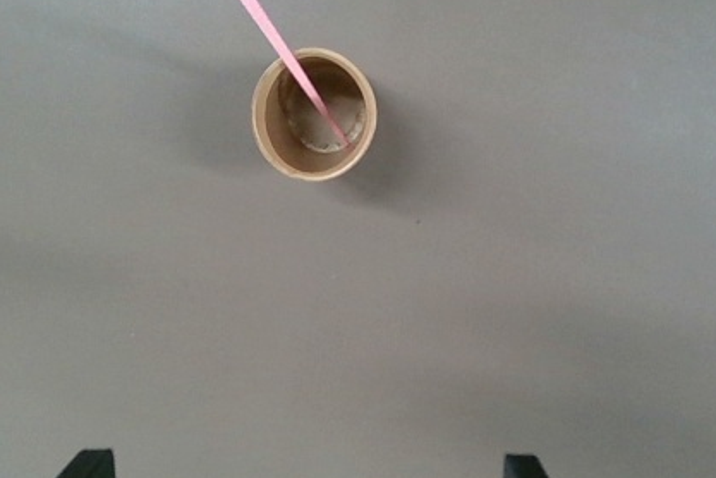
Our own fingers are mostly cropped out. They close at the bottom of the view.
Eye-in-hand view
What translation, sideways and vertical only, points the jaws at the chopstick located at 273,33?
I'd say 3.6 centimetres left and 14.5 centimetres up.

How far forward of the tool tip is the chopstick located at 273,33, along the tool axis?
23.4 centimetres from the fingertips.

